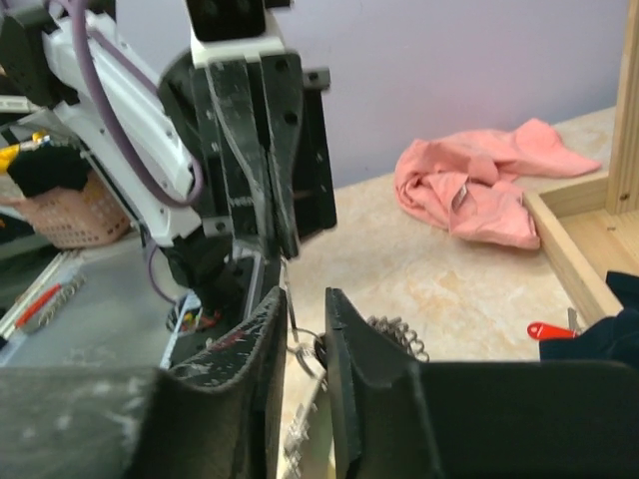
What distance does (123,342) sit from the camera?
2.011 ft

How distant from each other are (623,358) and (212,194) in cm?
30.4

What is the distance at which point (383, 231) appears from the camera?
0.629 m

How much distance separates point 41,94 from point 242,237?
33.3 centimetres

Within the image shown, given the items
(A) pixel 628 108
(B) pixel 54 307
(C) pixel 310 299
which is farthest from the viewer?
(B) pixel 54 307

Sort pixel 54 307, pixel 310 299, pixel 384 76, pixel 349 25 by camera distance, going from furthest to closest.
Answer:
1. pixel 54 307
2. pixel 384 76
3. pixel 349 25
4. pixel 310 299

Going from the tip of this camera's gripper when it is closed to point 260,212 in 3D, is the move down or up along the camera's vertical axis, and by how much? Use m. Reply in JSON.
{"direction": "up", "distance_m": 0.032}

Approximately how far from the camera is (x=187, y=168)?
0.348 meters

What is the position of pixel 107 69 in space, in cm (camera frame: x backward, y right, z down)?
(-34.1, -18.7, -15.3)

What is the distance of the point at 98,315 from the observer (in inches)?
27.57

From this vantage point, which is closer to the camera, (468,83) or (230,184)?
(230,184)

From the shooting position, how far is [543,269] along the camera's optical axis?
463 millimetres

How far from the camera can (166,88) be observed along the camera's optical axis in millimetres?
278

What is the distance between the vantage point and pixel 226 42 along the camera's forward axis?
0.221m

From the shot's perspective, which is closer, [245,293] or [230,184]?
[230,184]

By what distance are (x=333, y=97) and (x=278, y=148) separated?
599mm

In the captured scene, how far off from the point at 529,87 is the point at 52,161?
0.940 metres

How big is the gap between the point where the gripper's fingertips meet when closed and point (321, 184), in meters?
0.094

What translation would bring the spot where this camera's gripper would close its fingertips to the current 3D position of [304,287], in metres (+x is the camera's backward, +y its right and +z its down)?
(-0.435, -0.019, 0.047)

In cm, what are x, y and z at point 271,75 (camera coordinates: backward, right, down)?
(-20.1, -2.5, -8.6)

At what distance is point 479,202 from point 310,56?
0.393 meters

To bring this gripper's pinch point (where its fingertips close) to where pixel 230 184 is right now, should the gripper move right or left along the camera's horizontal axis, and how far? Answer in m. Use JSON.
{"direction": "left", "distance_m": 0.045}

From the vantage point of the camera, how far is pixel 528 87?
71.4 cm

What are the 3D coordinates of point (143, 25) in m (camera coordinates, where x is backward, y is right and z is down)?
(-0.666, -0.303, -0.374)

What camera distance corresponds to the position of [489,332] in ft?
1.385

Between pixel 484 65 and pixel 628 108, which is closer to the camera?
pixel 628 108

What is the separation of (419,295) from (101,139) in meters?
0.418
